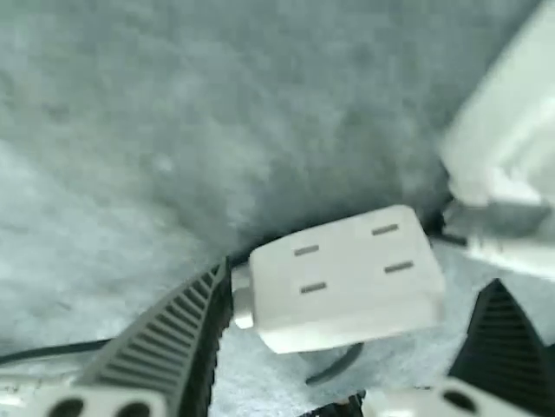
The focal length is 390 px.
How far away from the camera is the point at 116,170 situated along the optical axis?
10.1cm

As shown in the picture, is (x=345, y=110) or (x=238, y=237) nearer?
(x=345, y=110)

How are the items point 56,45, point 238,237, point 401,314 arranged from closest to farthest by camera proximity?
point 56,45, point 401,314, point 238,237

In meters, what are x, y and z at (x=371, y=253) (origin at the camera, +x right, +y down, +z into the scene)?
(0.026, 0.012, 0.106)

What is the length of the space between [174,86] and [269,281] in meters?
0.058

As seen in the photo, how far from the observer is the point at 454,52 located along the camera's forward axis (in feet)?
0.302

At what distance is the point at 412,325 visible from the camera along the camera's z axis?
0.343 feet

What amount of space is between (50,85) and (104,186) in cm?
2.8

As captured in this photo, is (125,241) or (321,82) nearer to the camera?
(321,82)

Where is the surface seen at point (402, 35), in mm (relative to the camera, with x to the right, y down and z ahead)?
(28, -39, 88)

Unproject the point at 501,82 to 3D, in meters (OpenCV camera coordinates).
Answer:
(0.050, -0.028, 0.087)

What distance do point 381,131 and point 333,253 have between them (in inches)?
1.39

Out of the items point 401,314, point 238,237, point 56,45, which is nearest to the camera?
point 56,45

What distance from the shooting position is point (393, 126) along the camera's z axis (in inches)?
4.09

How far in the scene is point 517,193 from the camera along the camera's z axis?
0.097 metres

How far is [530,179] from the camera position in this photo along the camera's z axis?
86mm

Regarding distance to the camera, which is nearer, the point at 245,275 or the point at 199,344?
the point at 199,344

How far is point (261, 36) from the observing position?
8.4cm

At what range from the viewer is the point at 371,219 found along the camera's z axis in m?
0.111

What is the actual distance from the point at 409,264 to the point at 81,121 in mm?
88

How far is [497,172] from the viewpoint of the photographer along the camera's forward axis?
3.65 inches

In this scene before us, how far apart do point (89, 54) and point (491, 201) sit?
12.1 cm
